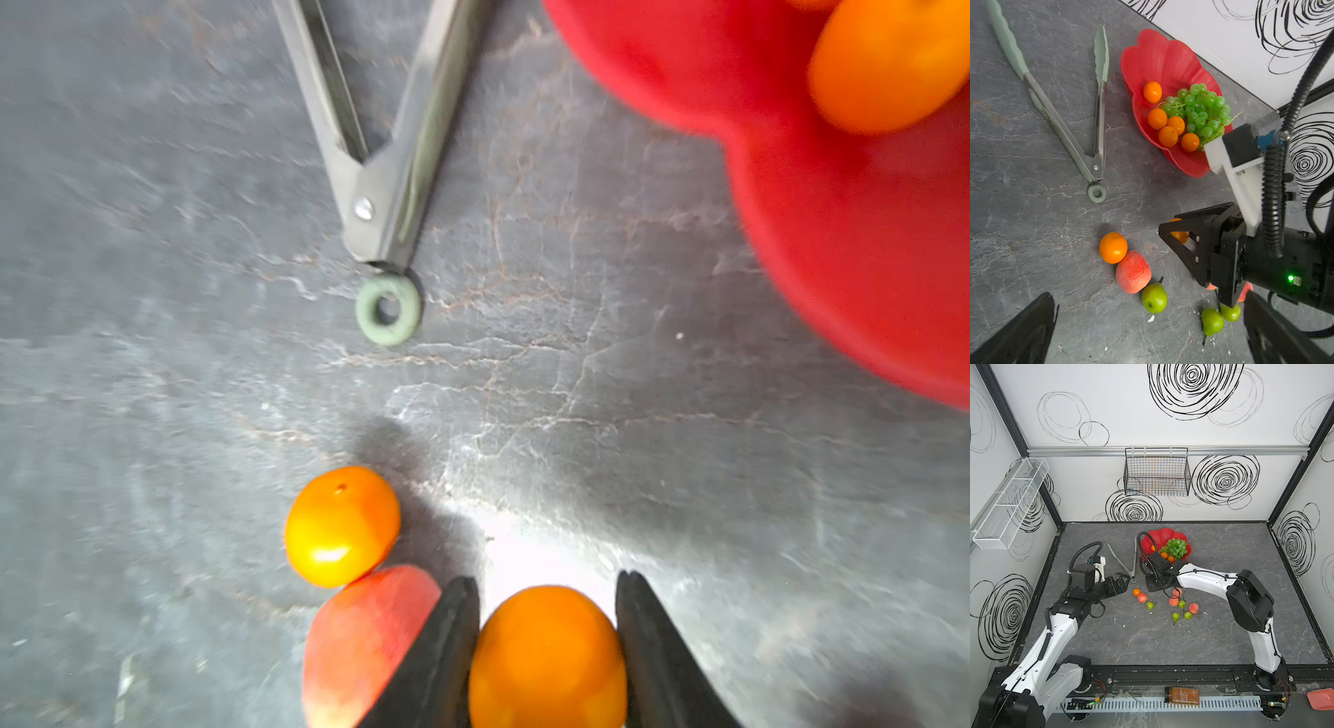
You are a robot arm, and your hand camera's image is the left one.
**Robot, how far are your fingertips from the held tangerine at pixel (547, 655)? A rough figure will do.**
2 cm away.

